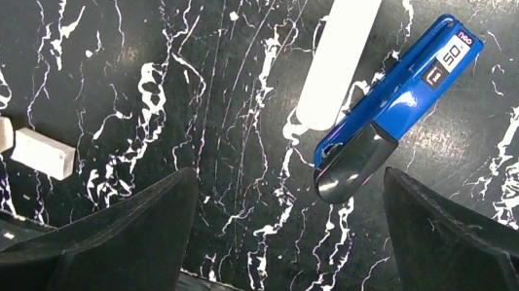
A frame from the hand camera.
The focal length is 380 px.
From one end to the other, the blue stapler at (357, 146) is roughly 14.0cm.
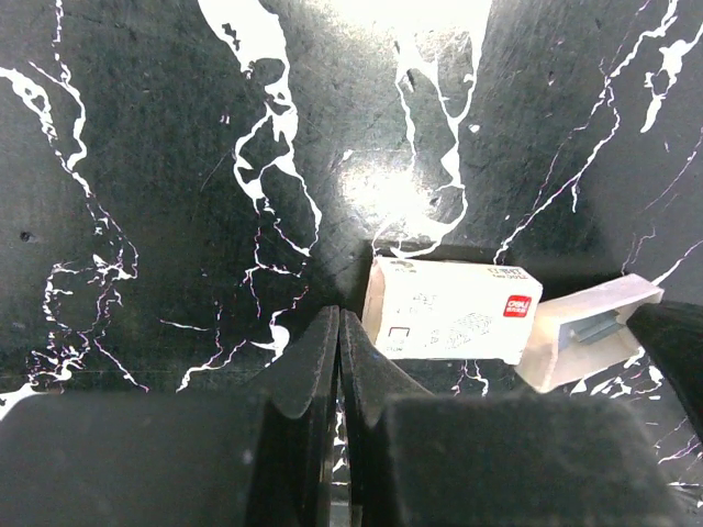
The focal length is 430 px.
From one end to the other, the box at (428, 310) is roughly 5.6cm.
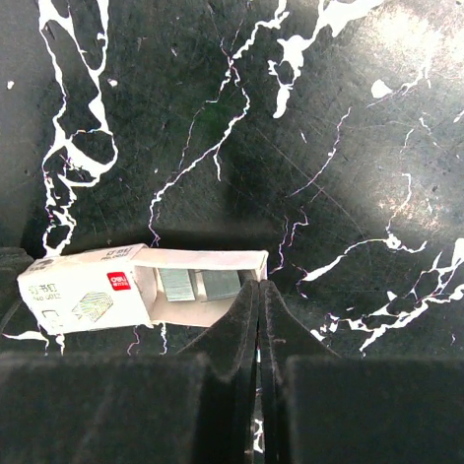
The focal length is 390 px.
From one end to the other, the small white staple box at (110, 288) is roughly 8.9cm.
